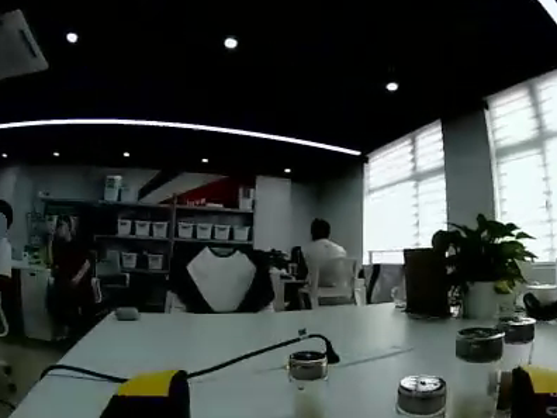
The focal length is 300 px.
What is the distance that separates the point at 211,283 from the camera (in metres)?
1.240

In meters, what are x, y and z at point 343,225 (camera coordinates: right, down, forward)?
(1.127, 0.289, 5.016)

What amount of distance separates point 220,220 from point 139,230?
57.83 inches

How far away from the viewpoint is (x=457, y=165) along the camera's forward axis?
271.8cm

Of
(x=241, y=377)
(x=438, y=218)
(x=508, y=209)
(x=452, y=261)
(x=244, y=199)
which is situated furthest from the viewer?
(x=244, y=199)

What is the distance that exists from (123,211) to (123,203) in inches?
8.54

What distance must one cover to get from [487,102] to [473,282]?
2598 mm

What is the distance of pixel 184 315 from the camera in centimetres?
94.1

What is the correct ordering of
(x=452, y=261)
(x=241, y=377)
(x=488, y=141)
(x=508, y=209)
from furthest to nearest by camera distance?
(x=488, y=141)
(x=508, y=209)
(x=452, y=261)
(x=241, y=377)

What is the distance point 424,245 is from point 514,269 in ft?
8.666

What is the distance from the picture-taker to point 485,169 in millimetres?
2350

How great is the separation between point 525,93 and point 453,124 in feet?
3.149

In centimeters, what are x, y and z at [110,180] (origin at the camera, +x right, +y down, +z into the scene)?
(-301.3, -56.2, 461.1)

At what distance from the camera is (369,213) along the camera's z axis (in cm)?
439.0

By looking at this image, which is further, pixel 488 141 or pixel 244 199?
pixel 244 199

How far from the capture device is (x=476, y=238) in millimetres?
832

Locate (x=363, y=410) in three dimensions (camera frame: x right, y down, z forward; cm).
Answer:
(9.7, 25.8, 30.5)

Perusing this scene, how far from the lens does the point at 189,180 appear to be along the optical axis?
5404 millimetres

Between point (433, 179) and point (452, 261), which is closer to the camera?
point (452, 261)

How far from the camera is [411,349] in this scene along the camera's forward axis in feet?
1.766

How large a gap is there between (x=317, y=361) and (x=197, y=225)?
4.863 m

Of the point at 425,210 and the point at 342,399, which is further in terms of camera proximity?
the point at 425,210

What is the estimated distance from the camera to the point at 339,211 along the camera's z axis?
5.188 metres
